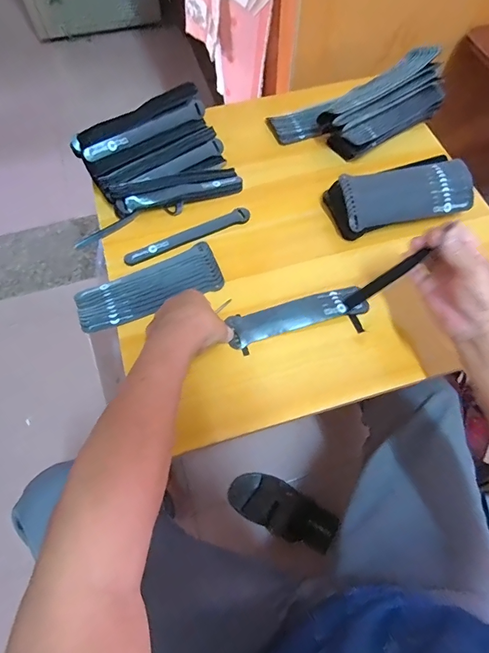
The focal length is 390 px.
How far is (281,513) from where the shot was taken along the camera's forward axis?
2.793 ft

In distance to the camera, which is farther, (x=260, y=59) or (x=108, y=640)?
(x=260, y=59)

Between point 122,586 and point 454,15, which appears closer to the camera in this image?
point 122,586

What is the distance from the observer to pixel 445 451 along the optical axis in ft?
1.94

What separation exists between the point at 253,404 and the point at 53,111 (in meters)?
1.96

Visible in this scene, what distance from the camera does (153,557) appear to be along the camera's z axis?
461 millimetres

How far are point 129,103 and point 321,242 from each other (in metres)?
1.64

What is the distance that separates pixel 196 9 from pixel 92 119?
1225 millimetres

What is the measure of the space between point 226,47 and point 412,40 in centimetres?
38.0

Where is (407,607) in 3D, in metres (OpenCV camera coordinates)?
(0.157, 0.270, 0.377)

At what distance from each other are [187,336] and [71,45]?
1878 mm

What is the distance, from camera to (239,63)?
0.86m

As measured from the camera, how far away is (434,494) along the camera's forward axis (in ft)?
1.81

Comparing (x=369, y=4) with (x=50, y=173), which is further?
(x=50, y=173)

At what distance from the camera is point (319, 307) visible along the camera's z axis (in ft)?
1.76

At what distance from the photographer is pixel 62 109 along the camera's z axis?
184.0 centimetres

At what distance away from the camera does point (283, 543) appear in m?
0.84

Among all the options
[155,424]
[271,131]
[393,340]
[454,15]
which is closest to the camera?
[155,424]

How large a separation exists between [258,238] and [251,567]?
18.42 inches

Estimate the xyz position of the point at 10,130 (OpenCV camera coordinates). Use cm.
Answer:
(-110.9, -92.6, 185.8)

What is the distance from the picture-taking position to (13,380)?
1145 millimetres

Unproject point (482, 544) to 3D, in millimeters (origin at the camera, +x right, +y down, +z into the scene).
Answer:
(320, 292, 527)

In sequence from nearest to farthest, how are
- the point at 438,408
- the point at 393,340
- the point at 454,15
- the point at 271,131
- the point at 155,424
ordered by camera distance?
the point at 155,424 → the point at 393,340 → the point at 438,408 → the point at 271,131 → the point at 454,15
